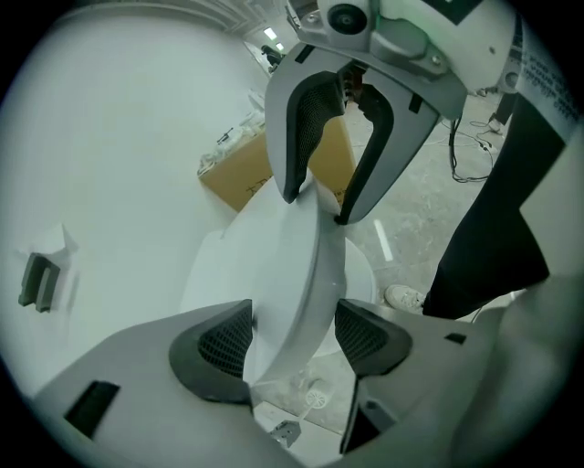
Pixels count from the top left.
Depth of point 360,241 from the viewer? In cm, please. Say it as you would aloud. Seventy-four centimetres
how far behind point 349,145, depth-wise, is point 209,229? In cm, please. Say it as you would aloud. Twenty-one centimetres
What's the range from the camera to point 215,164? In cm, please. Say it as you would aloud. Sixty-four centimetres
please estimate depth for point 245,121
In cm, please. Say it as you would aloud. Ninety-seven centimetres
